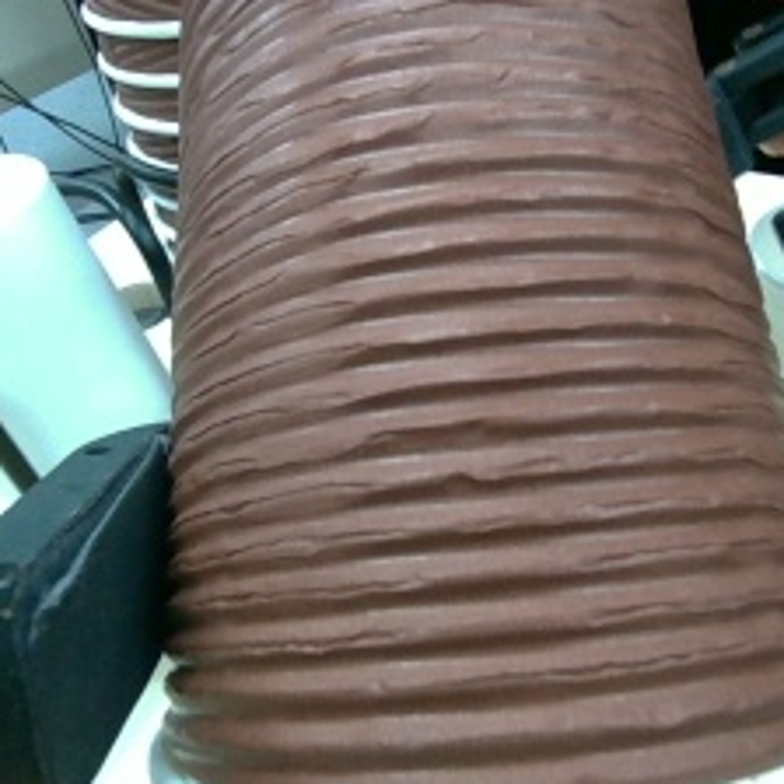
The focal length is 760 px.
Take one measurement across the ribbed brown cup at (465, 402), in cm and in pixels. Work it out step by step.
True size ~ 6.1 cm
Opposite edges: (180, 402), (782, 402)
Size in the image = 782 - 180 = 602 px
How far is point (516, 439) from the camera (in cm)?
6.1
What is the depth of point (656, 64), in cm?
7.8
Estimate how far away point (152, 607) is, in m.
0.082
